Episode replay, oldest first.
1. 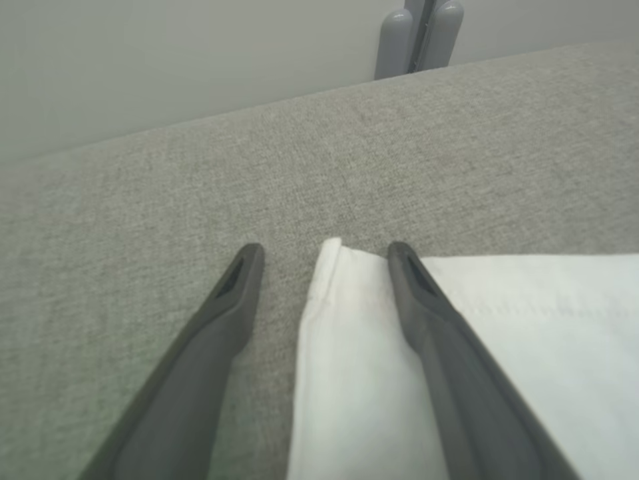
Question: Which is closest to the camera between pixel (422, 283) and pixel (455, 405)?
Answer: Pixel (455, 405).

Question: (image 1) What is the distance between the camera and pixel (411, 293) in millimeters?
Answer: 81 millimeters.

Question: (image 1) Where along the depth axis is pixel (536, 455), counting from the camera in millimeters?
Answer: 48 millimeters.

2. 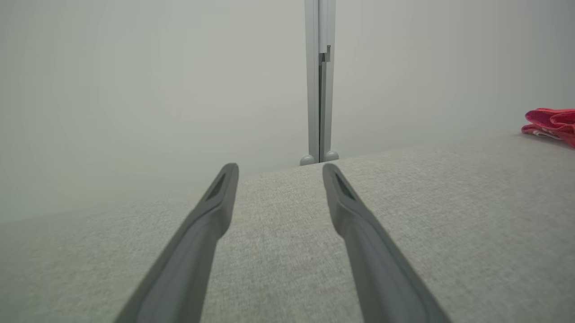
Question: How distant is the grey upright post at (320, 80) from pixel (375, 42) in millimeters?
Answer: 158 millimeters.

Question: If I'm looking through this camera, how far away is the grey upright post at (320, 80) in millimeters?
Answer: 522 millimeters.

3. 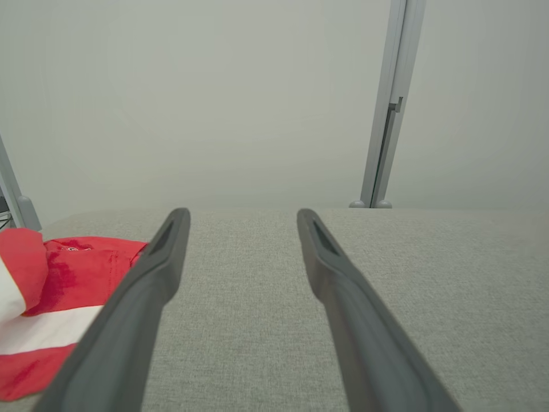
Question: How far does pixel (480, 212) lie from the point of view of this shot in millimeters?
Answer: 462 millimeters.

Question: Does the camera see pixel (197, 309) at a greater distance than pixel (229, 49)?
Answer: No.

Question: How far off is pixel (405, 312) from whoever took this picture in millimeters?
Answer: 259 millimeters.

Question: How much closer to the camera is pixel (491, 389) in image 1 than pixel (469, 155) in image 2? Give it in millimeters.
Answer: 218 millimeters.

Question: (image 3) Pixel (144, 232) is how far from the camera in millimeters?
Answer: 382 millimeters.

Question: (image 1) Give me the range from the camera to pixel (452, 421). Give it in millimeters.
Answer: 60 millimeters.

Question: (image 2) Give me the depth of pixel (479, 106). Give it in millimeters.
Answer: 670 millimeters.

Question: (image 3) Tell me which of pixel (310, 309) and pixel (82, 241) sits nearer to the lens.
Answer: Pixel (310, 309).

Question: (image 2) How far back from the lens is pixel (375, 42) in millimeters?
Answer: 512 millimeters.

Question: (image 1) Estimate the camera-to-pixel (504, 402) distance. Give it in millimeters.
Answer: 55 millimeters.

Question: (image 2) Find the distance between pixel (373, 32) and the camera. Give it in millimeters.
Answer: 501 millimeters.

